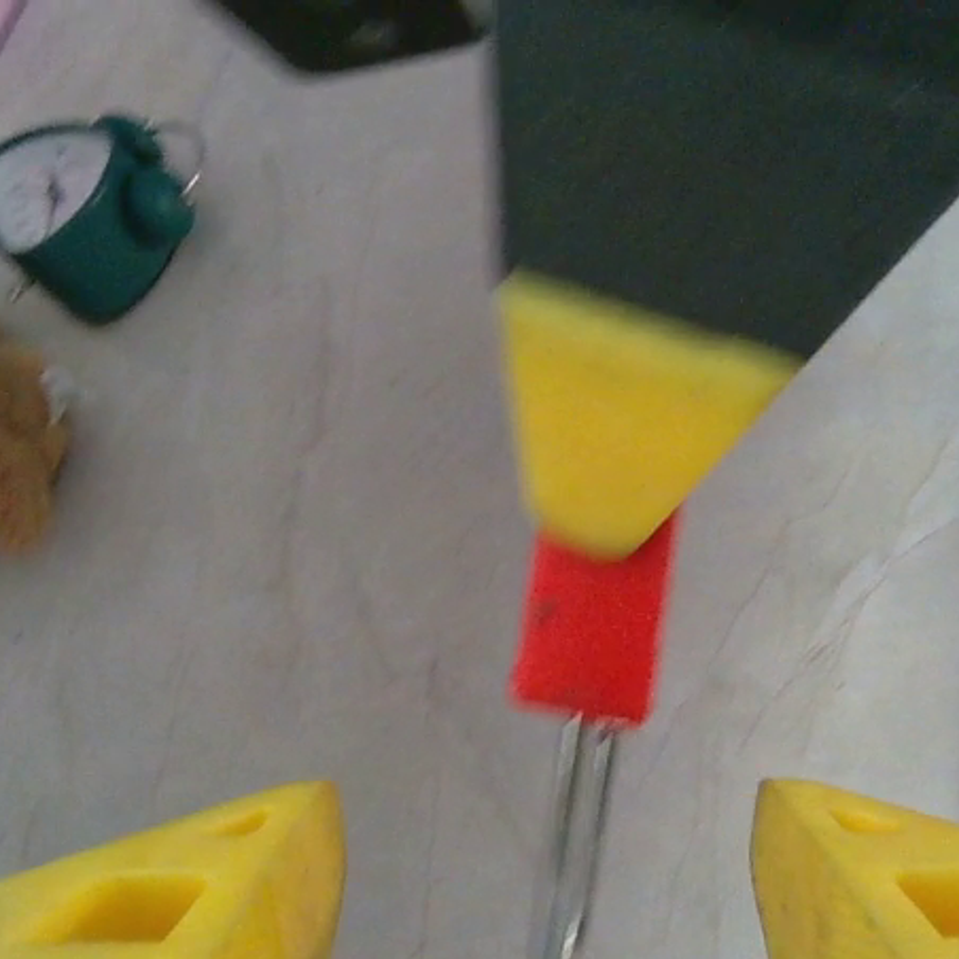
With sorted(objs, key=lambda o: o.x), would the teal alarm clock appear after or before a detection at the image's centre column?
before
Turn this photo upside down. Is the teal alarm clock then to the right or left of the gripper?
right
